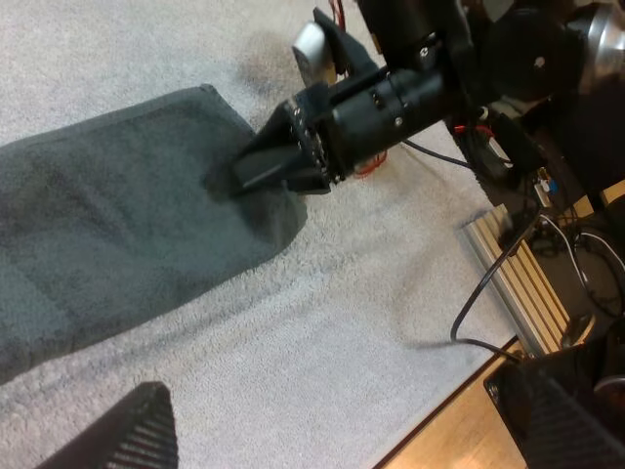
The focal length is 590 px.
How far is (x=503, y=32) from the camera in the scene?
0.354 m

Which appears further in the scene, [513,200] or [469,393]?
[513,200]

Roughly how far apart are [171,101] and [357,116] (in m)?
0.170

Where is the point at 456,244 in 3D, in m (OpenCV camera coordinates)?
(0.140, -0.001, 0.631)

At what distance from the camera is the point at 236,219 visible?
0.467m

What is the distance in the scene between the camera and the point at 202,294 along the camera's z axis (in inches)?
16.94

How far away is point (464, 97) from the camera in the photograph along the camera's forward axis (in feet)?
1.305

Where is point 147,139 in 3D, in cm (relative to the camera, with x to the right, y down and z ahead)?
(-13.4, -8.1, 45.5)

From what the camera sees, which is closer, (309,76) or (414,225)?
(309,76)

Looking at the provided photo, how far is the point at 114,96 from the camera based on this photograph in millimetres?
454

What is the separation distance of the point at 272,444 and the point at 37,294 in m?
0.185

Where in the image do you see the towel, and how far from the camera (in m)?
(118,235), 0.408 m

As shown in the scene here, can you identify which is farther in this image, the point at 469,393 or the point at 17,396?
the point at 469,393

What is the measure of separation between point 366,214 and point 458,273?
0.124 metres

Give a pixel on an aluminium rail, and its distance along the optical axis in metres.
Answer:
[518, 283], 0.636 metres

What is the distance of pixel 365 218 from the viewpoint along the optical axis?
22.15 inches

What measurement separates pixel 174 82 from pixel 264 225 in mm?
140

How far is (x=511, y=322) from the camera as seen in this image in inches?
24.81

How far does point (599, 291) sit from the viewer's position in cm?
118.2
